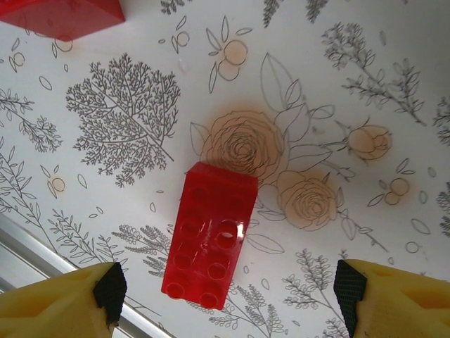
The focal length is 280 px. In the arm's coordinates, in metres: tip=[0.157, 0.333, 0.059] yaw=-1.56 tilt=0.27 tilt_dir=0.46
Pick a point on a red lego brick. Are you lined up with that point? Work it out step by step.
Red lego brick: at (219, 196)
Spot straight below the gripper: (236, 238)
Gap right in the image ≈ -0.008 m
Gap up in the image ≈ 0.019 m
Image right, in the arm's axes = (cos(yaw), sin(yaw)) = (cos(-1.56), sin(-1.56)) = (0.011, -1.000)
Image up, in the arm's axes = (-sin(yaw), cos(yaw)) = (1.000, 0.011)
Move = gap right × image right + gap up × image up = -0.008 × (0.011, -1.000) + 0.019 × (1.000, 0.011) = (0.019, 0.008) m
Target = tip + move = (0.157, 0.333) + (0.019, 0.008) = (0.176, 0.341) m
Distance to move = √(0.019² + 0.008²) = 0.021 m
Lined up (within 0.02 m)? 0.021 ≥ 0.02, so no
